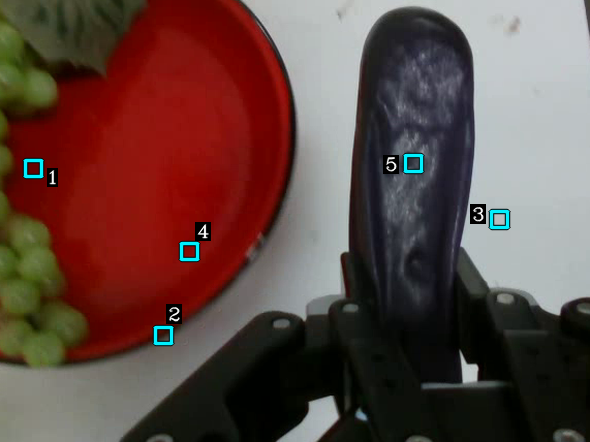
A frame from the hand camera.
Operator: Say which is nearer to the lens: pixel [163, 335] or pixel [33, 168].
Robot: pixel [163, 335]
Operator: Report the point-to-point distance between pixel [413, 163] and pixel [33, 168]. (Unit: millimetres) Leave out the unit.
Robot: 273
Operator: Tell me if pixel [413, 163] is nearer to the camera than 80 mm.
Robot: Nope.
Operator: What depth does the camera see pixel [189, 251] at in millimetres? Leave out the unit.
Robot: 350
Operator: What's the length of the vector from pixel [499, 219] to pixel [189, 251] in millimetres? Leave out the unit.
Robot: 174
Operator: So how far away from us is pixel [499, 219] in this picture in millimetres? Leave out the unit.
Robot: 348
